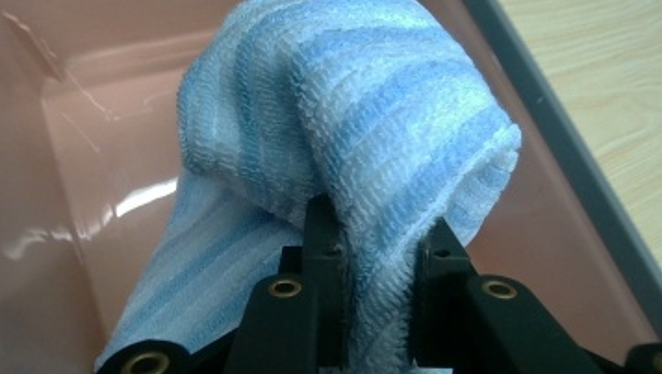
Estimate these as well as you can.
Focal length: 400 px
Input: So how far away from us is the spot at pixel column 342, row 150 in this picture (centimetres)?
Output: 8.5cm or so.
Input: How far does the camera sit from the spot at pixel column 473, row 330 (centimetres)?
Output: 6.4cm from the camera.
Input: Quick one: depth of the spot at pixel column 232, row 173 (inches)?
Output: Approximately 3.9in.
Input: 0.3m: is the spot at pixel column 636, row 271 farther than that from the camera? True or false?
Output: False
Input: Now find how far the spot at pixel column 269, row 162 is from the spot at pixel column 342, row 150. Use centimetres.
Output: roughly 2.1cm
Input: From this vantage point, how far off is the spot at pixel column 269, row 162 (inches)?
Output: 3.8in.
